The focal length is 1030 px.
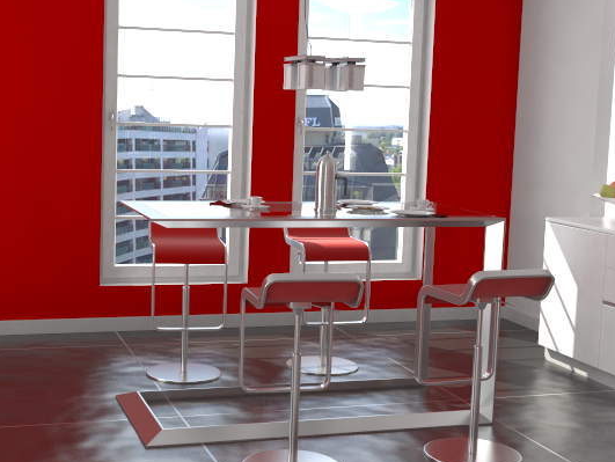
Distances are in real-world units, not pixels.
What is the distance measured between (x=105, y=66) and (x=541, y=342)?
10.6 ft

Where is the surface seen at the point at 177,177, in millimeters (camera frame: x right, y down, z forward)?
(-868, -356, 6823)

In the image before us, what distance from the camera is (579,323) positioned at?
6.00m

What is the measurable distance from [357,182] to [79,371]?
2553mm

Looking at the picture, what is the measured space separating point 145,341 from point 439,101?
266cm

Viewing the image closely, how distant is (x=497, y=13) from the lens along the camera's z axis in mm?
7349

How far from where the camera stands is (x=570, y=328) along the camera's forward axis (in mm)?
6082

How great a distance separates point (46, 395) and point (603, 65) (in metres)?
3.97

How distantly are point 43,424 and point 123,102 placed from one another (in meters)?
2.61

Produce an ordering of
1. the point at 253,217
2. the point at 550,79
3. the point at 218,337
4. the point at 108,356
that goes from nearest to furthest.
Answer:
1. the point at 253,217
2. the point at 108,356
3. the point at 218,337
4. the point at 550,79

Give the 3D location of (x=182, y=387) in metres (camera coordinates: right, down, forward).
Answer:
(-0.66, 0.83, 5.41)

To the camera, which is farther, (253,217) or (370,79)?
(370,79)

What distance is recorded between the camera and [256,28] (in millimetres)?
6755

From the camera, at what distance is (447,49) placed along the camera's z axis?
725 centimetres

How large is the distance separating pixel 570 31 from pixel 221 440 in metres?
3.86

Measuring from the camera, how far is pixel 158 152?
6.76 m

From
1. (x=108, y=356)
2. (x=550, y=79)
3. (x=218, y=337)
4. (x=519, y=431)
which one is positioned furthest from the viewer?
(x=550, y=79)

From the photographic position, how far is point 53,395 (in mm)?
5152

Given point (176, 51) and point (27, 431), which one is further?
point (176, 51)

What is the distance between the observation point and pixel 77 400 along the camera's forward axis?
5092mm

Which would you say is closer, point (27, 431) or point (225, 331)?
point (27, 431)

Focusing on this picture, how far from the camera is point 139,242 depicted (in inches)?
267

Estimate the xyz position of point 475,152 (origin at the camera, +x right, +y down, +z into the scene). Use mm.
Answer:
(1200, -565, 7425)
